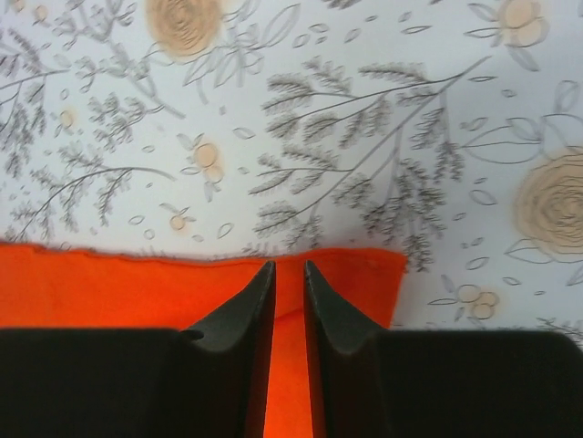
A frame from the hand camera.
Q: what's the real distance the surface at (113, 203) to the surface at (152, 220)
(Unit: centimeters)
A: 2.8 cm
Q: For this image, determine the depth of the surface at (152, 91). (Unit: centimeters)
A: 17.9 cm
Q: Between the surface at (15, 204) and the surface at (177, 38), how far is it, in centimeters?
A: 16.7 cm
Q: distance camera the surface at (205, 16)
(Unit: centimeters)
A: 15.9 cm
